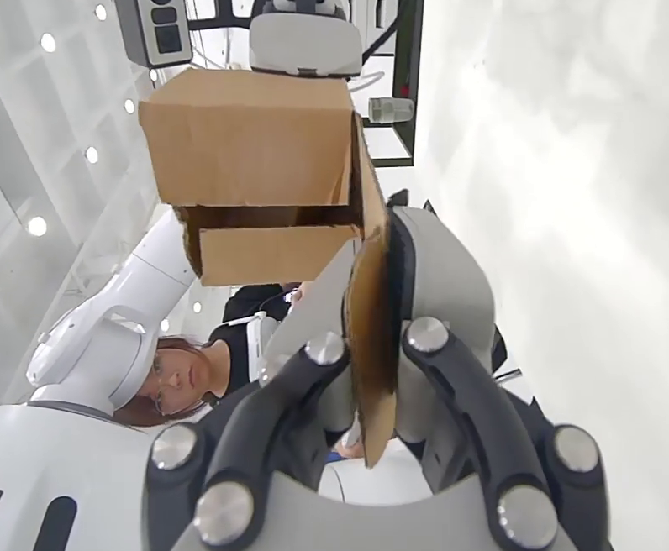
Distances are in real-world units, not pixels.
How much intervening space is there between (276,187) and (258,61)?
0.251ft

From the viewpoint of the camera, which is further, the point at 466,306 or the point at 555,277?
the point at 555,277

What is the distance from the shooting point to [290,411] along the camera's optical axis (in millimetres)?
81

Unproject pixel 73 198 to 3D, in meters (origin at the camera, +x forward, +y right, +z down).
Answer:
(4.946, -3.059, -0.904)

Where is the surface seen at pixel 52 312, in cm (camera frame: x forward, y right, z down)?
(460.8, -299.5, 38.6)

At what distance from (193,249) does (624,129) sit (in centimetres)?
26.1

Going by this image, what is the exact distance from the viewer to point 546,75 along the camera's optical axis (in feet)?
0.946

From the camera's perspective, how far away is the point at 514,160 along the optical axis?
36.5cm

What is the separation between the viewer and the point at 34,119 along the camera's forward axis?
4383 mm

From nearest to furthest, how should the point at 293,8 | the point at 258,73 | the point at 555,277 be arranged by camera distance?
the point at 258,73
the point at 293,8
the point at 555,277

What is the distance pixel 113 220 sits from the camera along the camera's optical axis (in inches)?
220.43

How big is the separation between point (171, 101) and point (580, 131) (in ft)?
0.871

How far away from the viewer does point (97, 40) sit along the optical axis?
5.272 m

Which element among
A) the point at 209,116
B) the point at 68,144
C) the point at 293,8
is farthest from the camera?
the point at 68,144

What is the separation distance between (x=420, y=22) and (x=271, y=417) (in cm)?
128.2

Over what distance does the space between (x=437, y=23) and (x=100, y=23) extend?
6540 mm

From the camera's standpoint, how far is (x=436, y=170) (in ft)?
1.951

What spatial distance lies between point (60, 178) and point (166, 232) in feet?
16.837

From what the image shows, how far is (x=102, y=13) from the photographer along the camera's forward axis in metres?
5.333

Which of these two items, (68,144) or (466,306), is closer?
(466,306)

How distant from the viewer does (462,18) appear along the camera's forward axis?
42.4cm

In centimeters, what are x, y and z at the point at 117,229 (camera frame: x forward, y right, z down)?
(565.4, -290.8, -62.0)

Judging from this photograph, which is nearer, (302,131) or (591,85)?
(302,131)
